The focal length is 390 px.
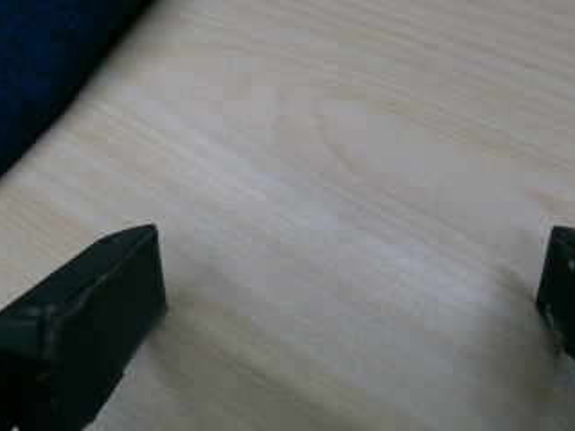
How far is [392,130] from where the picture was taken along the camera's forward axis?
123 millimetres

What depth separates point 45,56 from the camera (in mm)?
130

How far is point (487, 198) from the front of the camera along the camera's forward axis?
0.110 meters

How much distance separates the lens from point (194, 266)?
0.107 metres

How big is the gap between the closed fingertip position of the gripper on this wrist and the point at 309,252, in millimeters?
12

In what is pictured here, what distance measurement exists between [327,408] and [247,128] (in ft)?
0.279

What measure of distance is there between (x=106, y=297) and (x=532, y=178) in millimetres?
116

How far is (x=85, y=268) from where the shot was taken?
69mm

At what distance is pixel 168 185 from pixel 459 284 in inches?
3.43

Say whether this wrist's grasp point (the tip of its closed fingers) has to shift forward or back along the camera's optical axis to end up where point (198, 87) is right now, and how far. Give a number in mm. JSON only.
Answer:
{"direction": "forward", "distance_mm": 26}

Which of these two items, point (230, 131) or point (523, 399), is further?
point (230, 131)

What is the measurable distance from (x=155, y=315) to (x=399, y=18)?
0.136 m

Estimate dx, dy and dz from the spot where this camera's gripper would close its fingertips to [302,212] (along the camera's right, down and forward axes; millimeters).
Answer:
(-12, -7, 0)

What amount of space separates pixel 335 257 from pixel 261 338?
28mm

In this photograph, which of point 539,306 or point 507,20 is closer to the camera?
point 539,306

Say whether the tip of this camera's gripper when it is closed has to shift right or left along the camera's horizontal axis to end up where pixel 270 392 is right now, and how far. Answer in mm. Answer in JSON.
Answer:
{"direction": "left", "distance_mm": 21}

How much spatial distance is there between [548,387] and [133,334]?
0.303ft

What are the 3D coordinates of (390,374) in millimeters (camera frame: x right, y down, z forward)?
(24, 38, 91)

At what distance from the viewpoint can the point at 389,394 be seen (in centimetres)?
8.9

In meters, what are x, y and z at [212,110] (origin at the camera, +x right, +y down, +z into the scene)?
(-0.025, -0.035, 0.132)

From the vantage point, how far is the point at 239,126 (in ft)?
0.419

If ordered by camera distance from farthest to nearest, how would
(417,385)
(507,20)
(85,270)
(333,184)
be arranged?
1. (507,20)
2. (333,184)
3. (417,385)
4. (85,270)

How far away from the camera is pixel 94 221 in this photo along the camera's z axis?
115 mm

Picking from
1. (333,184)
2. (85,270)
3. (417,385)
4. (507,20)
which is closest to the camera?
(85,270)

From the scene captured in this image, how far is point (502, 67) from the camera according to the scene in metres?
0.133

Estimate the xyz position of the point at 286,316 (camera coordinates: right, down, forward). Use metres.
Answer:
(0.000, 0.026, 0.099)

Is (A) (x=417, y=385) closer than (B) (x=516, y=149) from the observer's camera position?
Yes
